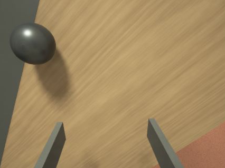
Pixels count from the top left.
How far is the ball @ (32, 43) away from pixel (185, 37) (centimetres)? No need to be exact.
Roughly 12 cm.
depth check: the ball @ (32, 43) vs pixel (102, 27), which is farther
Pixel (102, 27), I'd say.
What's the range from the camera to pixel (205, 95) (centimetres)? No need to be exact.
Estimated at 14 cm.
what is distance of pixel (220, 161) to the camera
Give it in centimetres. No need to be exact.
Somewhere near 146 cm.
